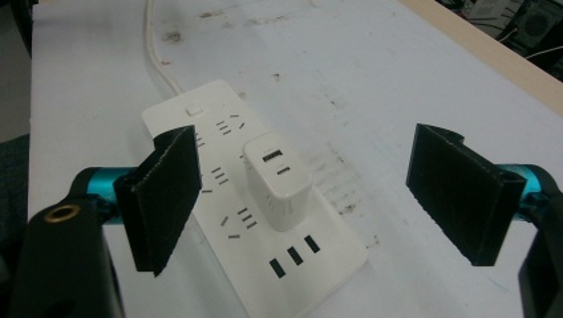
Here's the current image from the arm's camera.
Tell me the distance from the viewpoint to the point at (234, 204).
210mm
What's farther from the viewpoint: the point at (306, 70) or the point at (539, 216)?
the point at (306, 70)
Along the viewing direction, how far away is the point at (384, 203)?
243mm
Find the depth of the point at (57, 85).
326mm
